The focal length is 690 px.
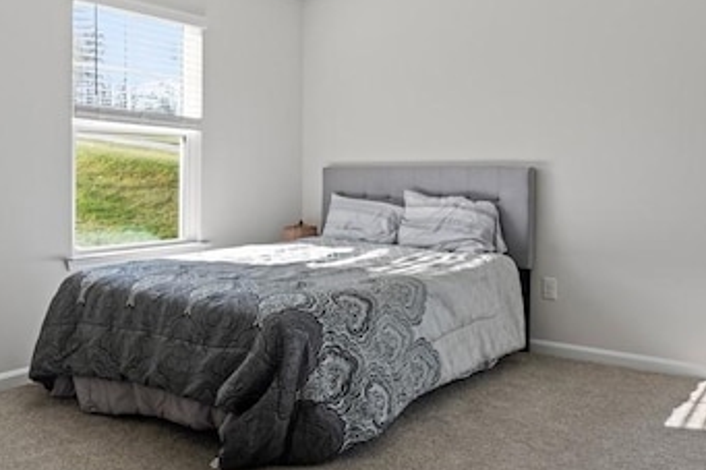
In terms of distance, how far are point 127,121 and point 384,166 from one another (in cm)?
176

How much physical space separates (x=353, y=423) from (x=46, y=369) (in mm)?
1578

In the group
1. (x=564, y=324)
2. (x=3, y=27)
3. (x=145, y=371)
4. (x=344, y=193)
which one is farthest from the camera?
(x=344, y=193)

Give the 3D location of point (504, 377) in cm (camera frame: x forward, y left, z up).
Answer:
(388, -84, -78)

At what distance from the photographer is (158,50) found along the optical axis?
444cm

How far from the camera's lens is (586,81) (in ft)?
13.4

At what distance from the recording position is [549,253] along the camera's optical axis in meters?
4.35

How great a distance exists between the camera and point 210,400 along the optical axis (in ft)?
9.34

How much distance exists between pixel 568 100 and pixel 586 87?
137mm

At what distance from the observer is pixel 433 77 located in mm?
4743

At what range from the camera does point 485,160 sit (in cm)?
456

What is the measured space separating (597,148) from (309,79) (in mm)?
2385

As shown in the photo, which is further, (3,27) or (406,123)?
(406,123)

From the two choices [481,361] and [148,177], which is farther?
[148,177]

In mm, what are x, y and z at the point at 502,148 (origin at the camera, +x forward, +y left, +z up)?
(4482, -982, 576)

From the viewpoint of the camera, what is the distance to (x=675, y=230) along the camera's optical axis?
3855 mm

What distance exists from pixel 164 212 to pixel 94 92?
91cm

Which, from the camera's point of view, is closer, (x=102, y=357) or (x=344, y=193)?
(x=102, y=357)

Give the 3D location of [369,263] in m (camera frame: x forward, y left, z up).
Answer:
(3.67, -0.09, -0.14)

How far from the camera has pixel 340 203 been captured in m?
4.93

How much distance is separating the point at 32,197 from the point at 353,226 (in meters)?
1.96

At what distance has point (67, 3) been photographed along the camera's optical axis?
12.8ft

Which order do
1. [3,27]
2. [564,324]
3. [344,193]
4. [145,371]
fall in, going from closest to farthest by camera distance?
[145,371]
[3,27]
[564,324]
[344,193]
